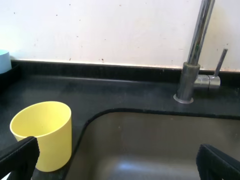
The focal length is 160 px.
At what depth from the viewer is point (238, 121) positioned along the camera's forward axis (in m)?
0.36

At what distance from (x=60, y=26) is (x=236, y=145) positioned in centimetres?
50.3

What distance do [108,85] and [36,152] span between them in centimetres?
38.4

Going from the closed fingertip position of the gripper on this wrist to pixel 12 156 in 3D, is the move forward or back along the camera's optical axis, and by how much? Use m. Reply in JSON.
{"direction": "back", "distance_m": 0.023}

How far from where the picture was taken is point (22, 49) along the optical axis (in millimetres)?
503

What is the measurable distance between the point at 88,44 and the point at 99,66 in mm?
70

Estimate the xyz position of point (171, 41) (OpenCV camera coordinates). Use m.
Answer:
(0.141, -0.135, 0.454)

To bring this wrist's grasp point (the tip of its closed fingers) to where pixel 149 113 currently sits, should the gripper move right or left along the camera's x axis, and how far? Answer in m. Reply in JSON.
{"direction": "right", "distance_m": 0.068}

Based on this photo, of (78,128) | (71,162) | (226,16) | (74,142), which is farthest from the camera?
(226,16)

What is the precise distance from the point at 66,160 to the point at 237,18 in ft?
1.65

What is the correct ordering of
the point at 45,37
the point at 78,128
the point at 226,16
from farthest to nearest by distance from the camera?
the point at 45,37 → the point at 226,16 → the point at 78,128

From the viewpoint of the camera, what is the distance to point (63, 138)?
21.5cm

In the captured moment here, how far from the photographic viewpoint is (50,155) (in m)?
0.21

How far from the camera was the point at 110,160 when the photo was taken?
28.4 cm

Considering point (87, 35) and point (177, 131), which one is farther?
point (87, 35)

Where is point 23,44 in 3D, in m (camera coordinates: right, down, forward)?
(-0.295, -0.139, 0.495)

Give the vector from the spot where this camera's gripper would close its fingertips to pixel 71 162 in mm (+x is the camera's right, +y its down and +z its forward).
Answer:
(-72, 74, 146)

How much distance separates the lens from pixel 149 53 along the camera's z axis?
47.6cm

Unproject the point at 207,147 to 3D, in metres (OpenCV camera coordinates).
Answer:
(0.047, 0.031, 0.089)

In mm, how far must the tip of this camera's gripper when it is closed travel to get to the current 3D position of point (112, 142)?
223

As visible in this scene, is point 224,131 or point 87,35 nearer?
point 224,131

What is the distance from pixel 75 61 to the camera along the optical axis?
0.51 metres

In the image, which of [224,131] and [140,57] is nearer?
[224,131]

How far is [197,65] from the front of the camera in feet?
1.23

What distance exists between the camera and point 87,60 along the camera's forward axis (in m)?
0.50

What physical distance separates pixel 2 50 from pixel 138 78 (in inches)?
16.68

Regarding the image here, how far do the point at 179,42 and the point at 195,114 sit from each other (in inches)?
8.11
